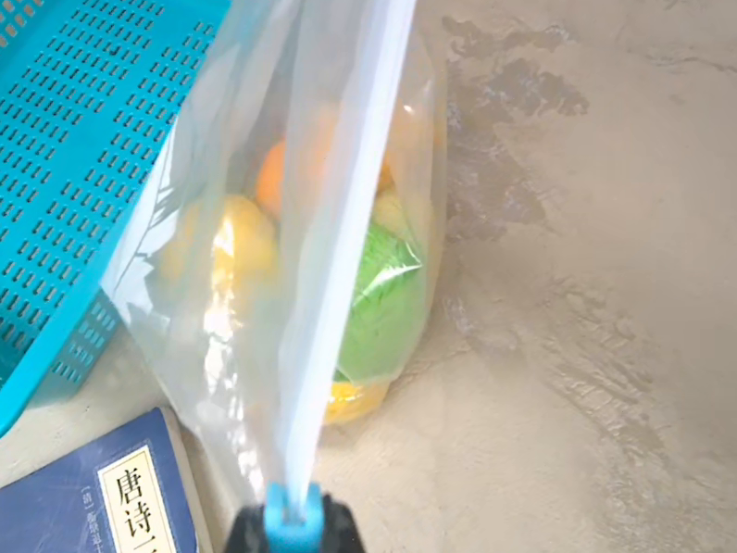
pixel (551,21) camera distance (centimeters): 44.9
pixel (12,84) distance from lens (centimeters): 42.7
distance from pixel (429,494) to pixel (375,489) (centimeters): 2.7
